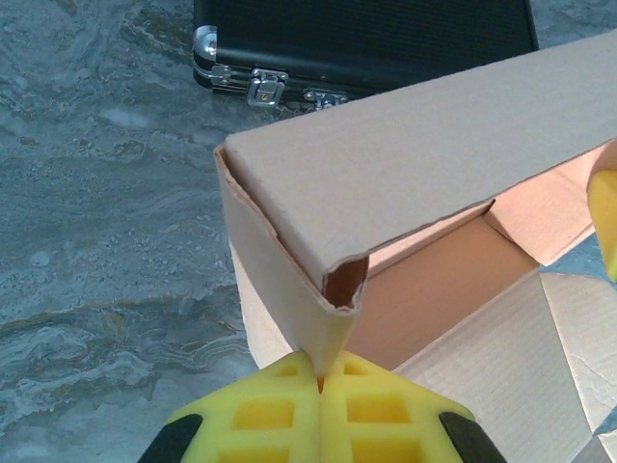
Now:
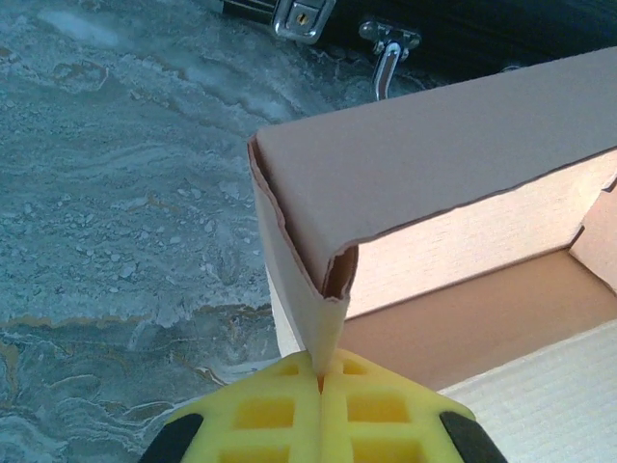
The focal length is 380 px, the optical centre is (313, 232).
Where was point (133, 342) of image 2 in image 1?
[181, 309]
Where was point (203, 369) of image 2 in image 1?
[222, 322]
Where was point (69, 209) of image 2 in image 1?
[135, 236]
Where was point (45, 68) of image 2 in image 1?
[108, 149]
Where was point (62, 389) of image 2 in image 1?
[146, 336]
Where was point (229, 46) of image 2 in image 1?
[219, 114]
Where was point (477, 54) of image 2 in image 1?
hidden
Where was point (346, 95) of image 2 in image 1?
hidden
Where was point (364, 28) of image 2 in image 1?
[308, 95]
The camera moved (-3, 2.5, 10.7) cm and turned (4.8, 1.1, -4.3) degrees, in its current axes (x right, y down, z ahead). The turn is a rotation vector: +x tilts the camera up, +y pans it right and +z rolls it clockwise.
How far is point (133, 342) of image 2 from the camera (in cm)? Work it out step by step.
Match in image 1: (181, 309)
Lens distortion: small
Without the rotation = (181, 309) rotated by (-4.8, -1.1, 4.3) degrees = (163, 333)
Shift in x = 163 − 133 = 30 px
Pixels from centre = 163 − 313 = -150 px
Depth = (focal length × move right − pixels from centre × move ahead) ÷ shift = (380 × (-3) − (-150) × 10.7) ÷ 30 = (-1140 − (-1605)) ÷ 30 = 465 ÷ 30 = 15.5 cm
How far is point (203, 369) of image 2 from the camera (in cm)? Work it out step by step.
Match in image 1: (222, 322)
Lens distortion: small
Without the rotation = (222, 322) rotated by (-4.8, -1.1, 4.3) degrees = (204, 349)
Shift in y = 349 − 369 = -20 px
Pixels from centre = 349 − 232 = 117 px
Depth = (focal length × move down − pixels from centre × move ahead) ÷ shift = (380 × 2.5 − 117 × 10.7) ÷ (-20) = (950 − 1251.9) ÷ (-20) = -301.9 ÷ (-20) = 15.1 cm
